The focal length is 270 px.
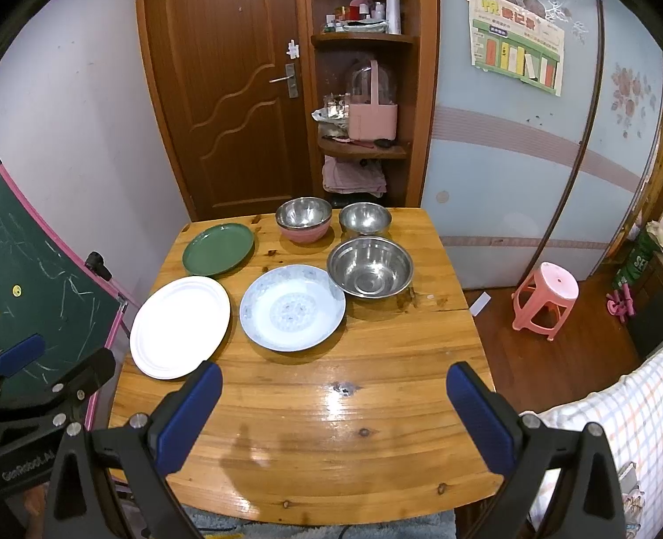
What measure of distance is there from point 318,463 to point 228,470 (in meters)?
0.128

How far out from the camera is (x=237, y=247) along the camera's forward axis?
58.4 centimetres

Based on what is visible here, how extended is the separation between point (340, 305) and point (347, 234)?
0.549 ft

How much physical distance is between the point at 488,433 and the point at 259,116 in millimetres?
1531

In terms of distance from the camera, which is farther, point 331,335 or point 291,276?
point 291,276

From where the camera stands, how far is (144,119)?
1023 millimetres

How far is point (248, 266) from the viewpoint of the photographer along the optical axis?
1.811 ft

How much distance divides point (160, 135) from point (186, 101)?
26.3 centimetres

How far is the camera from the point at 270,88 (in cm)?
113.3

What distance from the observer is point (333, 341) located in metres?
0.421

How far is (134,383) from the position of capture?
36.2 cm

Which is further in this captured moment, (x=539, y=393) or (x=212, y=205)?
(x=212, y=205)

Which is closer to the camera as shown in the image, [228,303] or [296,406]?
[296,406]

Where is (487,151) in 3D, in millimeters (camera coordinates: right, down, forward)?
(542, -422, 768)

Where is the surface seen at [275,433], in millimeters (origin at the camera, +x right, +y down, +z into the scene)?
(-79, 225, 319)

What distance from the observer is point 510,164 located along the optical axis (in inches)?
31.11

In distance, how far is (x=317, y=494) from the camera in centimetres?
25.7
